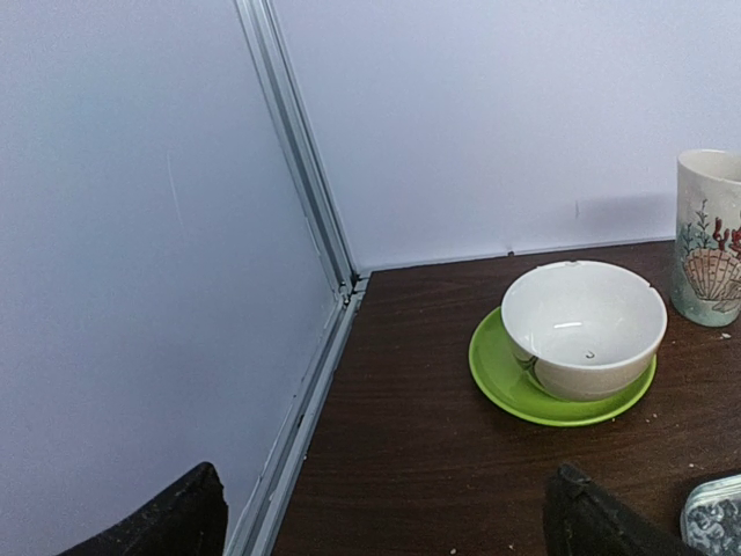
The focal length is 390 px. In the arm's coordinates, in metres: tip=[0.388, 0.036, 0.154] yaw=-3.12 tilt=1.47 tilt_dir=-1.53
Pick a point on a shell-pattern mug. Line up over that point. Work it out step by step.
Shell-pattern mug: at (706, 277)
Going straight down, the gripper lands: below the picture
Offset right in the picture ≈ 0.255 m
Offset up in the picture ≈ 0.164 m
Picture right, in the arm's axes = (cos(yaw), sin(yaw)) = (cos(-3.12), sin(-3.12)) = (-1.000, -0.022)
Picture up, in the arm's axes = (-sin(yaw), cos(yaw)) = (0.022, -1.000)
Move = offset right · picture right + offset up · picture up = 0.255 · (-1.000, -0.022) + 0.164 · (0.022, -1.000) = (-0.251, -0.170) m
Goal = tip + move = (0.388, 0.036) + (-0.251, -0.170) = (0.137, -0.134) m
Length of the move = √((-0.251)² + (-0.170)²) = 0.303 m
Lined up before moving (within 0.02 m)? 0.303 ≥ 0.02, so no
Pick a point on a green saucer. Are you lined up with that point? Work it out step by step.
Green saucer: at (498, 373)
Going straight down, the gripper lands: below the picture
Offset right in the picture ≈ 0.060 m
Offset up in the picture ≈ 0.160 m
Picture right, in the arm's axes = (cos(yaw), sin(yaw)) = (cos(-3.12), sin(-3.12)) = (-1.000, -0.022)
Picture up, in the arm's axes = (-sin(yaw), cos(yaw)) = (0.022, -1.000)
Move = offset right · picture right + offset up · picture up = 0.060 · (-1.000, -0.022) + 0.160 · (0.022, -1.000) = (-0.056, -0.161) m
Goal = tip + move = (0.388, 0.036) + (-0.056, -0.161) = (0.332, -0.125) m
Length of the move = √((-0.056)² + (-0.161)²) = 0.170 m
Lined up (within 0.02 m)? 0.170 ≥ 0.02, so no
